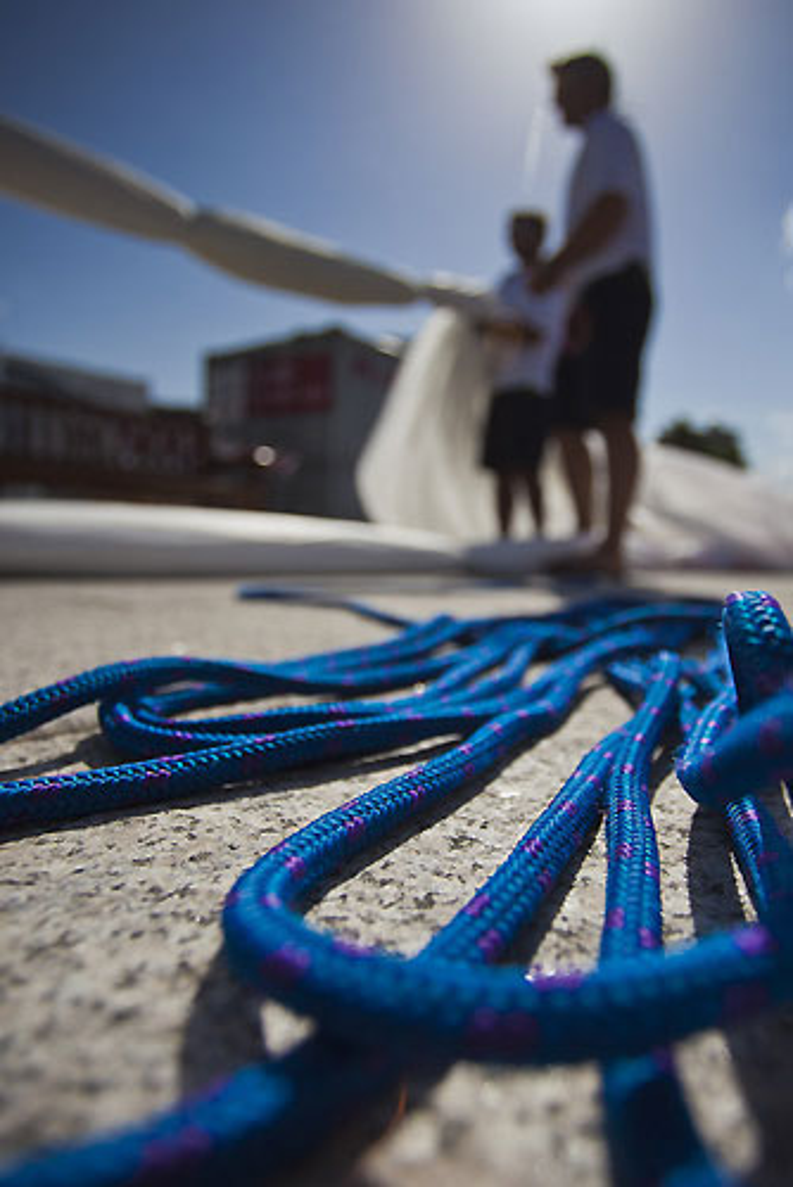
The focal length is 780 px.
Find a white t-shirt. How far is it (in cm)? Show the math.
Pixel: (611, 176)
Endpoints: (606, 110), (613, 271)
Span in pixels = sqrt((613 - 606)^2 + (271 - 110)^2) = 161 px
Actual span ≈ 53.7 cm
Distance from the camera = focal length * actual span / span in pixels = 780 * 53.7 / 161 = 260.2 cm
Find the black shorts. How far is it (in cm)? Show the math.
Pixel: (606, 352)
Endpoints: (580, 426), (637, 264)
Span in pixels = sqrt((637 - 580)^2 + (426 - 264)^2) = 172 px
Actual span ≈ 58.2 cm
Distance from the camera = focal length * actual span / span in pixels = 780 * 58.2 / 172 = 263.9 cm
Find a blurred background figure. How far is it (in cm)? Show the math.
Pixel: (601, 297)
Endpoints: (592, 55), (606, 573)
Span in pixels = sqrt((606 - 592)^2 + (573 - 55)^2) = 518 px
Actual span ≈ 175.4 cm
Distance from the camera = focal length * actual span / span in pixels = 780 * 175.4 / 518 = 264.1 cm
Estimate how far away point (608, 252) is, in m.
2.646
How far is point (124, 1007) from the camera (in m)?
0.736
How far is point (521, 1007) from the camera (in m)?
0.663
